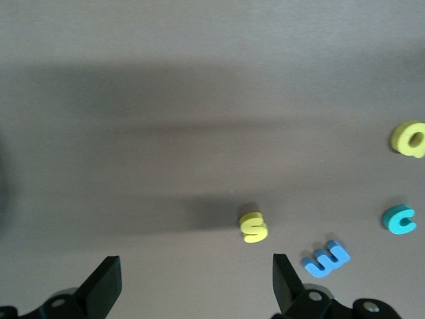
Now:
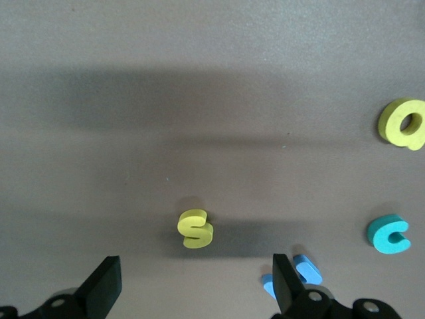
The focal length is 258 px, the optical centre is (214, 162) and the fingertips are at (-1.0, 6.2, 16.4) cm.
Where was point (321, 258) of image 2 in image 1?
[348, 242]
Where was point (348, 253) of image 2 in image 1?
[369, 236]
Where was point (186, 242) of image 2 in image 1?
[246, 238]
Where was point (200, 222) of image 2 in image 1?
[259, 222]
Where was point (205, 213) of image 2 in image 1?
[261, 215]
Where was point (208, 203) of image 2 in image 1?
[262, 206]
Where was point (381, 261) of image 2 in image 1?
[395, 240]
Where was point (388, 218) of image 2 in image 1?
[399, 207]
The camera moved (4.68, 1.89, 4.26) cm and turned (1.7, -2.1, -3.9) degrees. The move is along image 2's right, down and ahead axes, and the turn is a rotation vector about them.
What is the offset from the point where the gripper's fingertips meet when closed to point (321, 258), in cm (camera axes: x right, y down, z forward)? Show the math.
Match in image 1: (348, 242)
Lens distortion: small
With the camera's turn undone = (348, 242) rotated by (-1.7, 2.1, 3.9) degrees = (355, 262)
Parallax in x = 355 - 321 = 34 px
Pixels from centre = 355 - 214 = 141 px
Depth = (focal length × move right - pixels from centre × move ahead) / parallax = (258 × 4.68 - 141 × 4.26) / 34 = (1207.44 - 600.66) / 34 = 606.78 / 34 = 17.8 cm
Right of the camera = (x - centre x) × depth / focal length = (321 - 214) × 17.8 / 258 = 7.4 cm
Down from the camera = (y - centre y) × depth / focal length = (258 - 162) × 17.8 / 258 = 6.6 cm
Offset = (right, down, depth) - fingertips = (7.4, 6.6, 17.8) - (-1.0, 6.2, 16.4) = (8.4, 0.4, 1.4) cm
Between the fingers? no
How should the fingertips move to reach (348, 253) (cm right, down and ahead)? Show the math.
Match in image 1: (369, 236)
Lens distortion: small
With the camera's turn undone = (369, 236) rotated by (-1.7, 2.1, 3.9) degrees = (378, 257)
Parallax in x = 378 - 348 = 30 px
Pixels from centre = 378 - 214 = 164 px
Depth = (focal length × move right - pixels from centre × move ahead) / parallax = (258 × 4.68 - 164 × 4.26) / 30 = (1207.44 - 698.64) / 30 = 508.8 / 30 = 17.0 cm
Right of the camera = (x - centre x) × depth / focal length = (348 - 214) × 17.0 / 258 = 8.8 cm
Down from the camera = (y - centre y) × depth / focal length = (253 - 162) × 17.0 / 258 = 6.0 cm
Offset = (right, down, depth) - fingertips = (8.8, 6.0, 17.0) - (-1.0, 6.2, 16.4) = (9.8, -0.2, 0.6) cm
Between the fingers? no
